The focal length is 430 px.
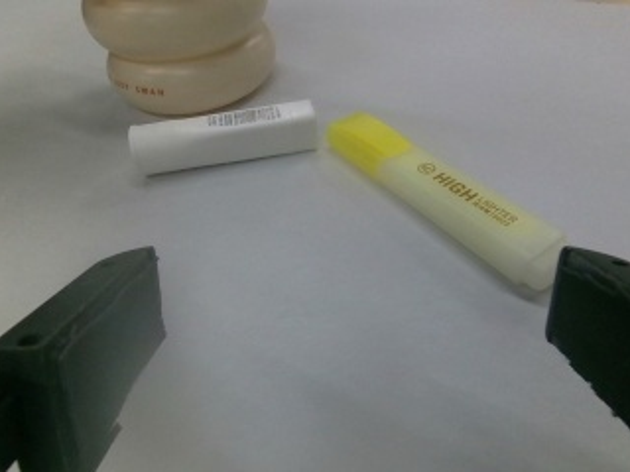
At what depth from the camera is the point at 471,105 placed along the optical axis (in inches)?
9.18

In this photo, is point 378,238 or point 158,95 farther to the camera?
point 158,95

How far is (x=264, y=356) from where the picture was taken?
0.137 metres

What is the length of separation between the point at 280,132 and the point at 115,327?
14.6 cm

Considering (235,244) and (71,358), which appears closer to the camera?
(71,358)

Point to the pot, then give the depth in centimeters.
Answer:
(184,54), 22.0 centimeters

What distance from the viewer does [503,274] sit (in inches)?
5.92

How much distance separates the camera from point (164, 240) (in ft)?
0.587

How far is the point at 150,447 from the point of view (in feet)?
0.396

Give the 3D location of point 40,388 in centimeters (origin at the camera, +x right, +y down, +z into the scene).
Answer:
(-3.8, 2.1, 5.9)

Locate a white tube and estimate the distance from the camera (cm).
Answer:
(223, 136), 19.9 cm

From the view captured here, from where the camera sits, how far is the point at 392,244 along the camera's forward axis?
166 millimetres

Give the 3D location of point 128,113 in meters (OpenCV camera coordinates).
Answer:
(-0.113, -0.075, 0.259)

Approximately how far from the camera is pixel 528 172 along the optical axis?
7.48 inches

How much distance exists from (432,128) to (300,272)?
11.3 cm

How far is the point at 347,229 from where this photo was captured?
0.572ft

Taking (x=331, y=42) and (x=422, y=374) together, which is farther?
(x=331, y=42)

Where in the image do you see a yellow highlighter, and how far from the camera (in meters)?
[443,197], 0.165 meters

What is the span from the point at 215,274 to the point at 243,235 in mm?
22

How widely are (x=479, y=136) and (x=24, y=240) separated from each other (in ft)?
0.712
